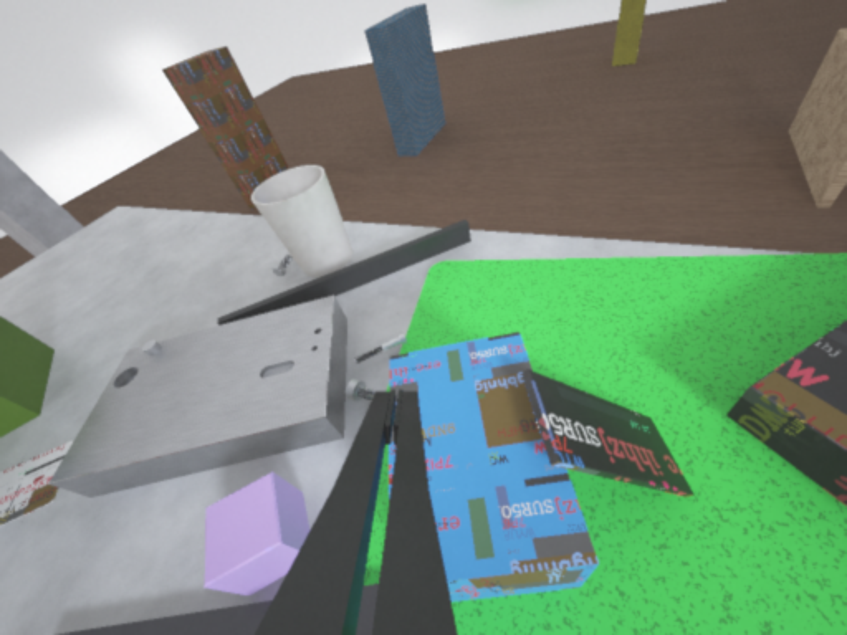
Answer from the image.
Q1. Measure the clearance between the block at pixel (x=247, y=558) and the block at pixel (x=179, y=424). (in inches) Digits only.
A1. 1.2

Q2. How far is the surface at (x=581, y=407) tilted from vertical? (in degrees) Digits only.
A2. 44

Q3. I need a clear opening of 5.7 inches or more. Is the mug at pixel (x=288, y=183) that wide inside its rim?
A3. No

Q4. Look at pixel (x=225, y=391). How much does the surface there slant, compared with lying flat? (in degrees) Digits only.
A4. 0

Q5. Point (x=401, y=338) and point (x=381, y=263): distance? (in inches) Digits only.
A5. 3.8

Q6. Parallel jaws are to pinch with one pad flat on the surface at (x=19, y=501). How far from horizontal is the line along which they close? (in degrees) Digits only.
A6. 90

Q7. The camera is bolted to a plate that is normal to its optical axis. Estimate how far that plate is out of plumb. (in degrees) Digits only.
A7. 45

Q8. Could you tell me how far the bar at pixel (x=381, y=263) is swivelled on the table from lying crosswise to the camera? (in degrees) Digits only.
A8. 20

